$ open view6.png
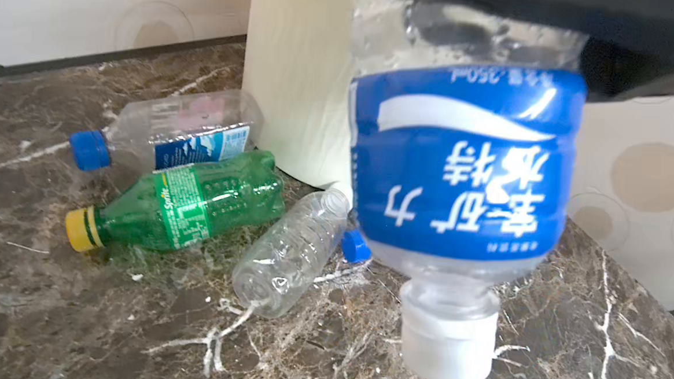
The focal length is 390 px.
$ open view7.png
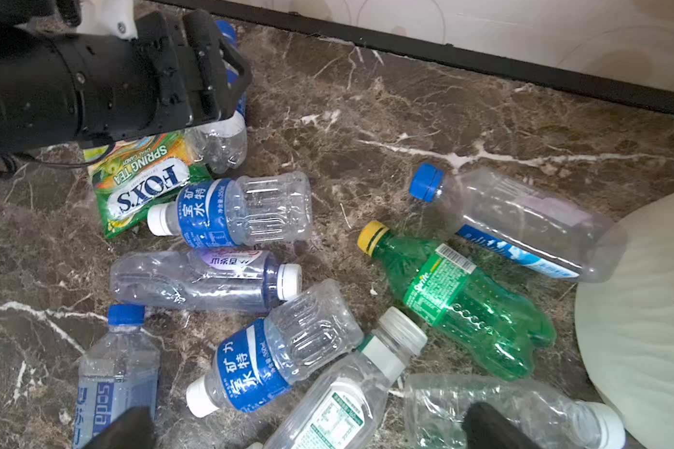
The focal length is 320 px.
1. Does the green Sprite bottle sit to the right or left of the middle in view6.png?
Left.
